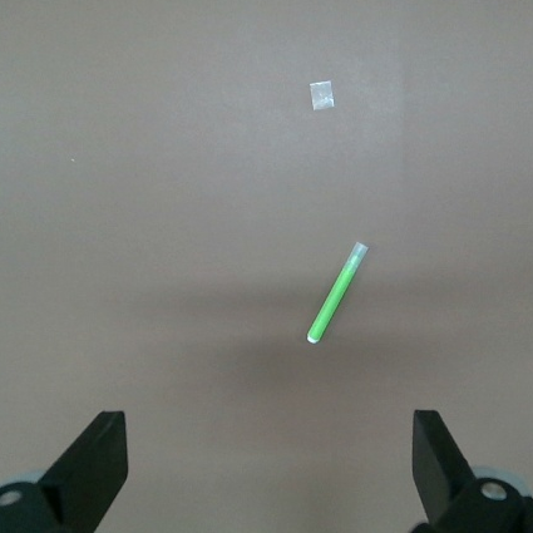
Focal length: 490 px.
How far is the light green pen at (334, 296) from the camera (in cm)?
57.5
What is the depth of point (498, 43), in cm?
53.7
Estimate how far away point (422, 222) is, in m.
0.565
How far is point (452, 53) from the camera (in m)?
0.541
